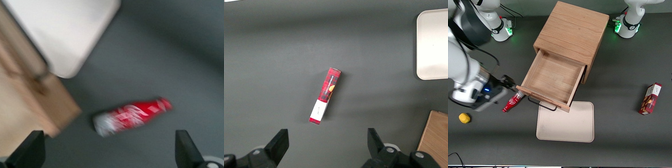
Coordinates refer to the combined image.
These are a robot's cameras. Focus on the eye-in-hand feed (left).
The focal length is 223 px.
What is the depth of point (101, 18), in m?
0.590
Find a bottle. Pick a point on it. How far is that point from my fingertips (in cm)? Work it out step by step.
Where the fingertips would meet: pixel (107, 134), depth ≈ 15.5 cm
Bottle: pixel (130, 115), depth ≈ 55.7 cm
Forward = object depth - fingertip depth = 55.7 - 15.5 = 40.2 cm
Right of the fingertips ≈ 3.3 cm
Down from the fingertips ≈ 9.0 cm
Straight-line distance = √(forward² + right² + down²) = √(40.2² + 3.3² + 9.0²) = 41.3 cm
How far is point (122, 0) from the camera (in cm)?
59.1
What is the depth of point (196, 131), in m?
0.589
